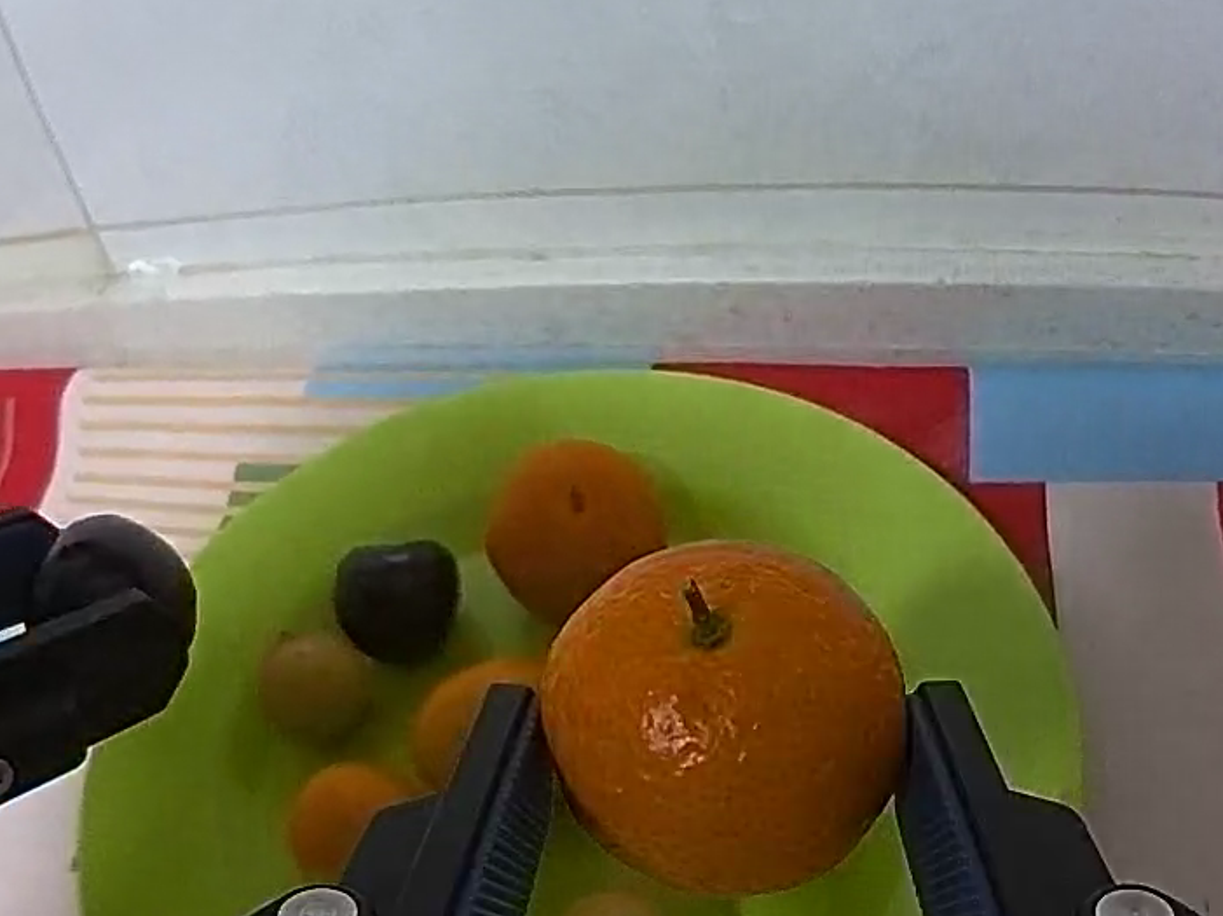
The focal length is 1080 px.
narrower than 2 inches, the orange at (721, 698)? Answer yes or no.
yes
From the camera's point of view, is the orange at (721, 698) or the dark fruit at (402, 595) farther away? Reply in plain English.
Farther: the dark fruit
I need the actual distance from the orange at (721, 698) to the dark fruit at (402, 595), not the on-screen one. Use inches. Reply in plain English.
My estimate is 5.8 inches.
